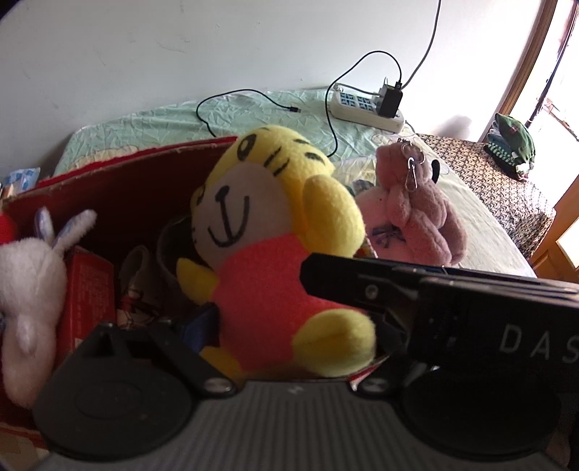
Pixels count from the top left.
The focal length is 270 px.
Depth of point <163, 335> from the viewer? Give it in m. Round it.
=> about 0.08 meters
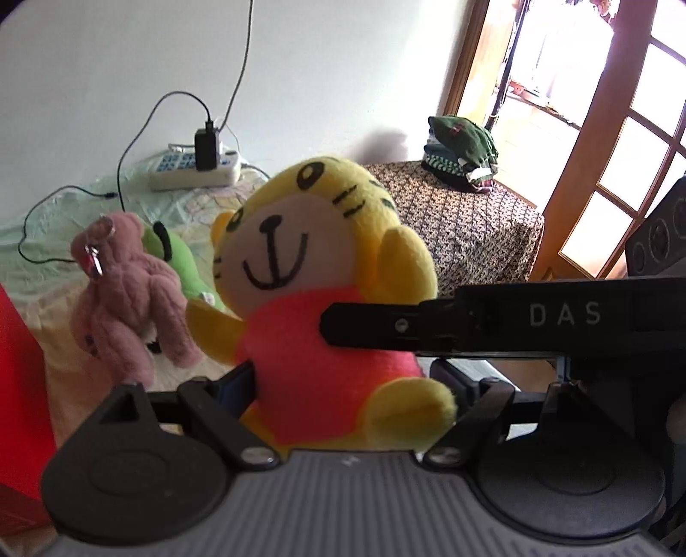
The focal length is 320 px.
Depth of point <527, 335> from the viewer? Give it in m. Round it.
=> about 0.07 meters
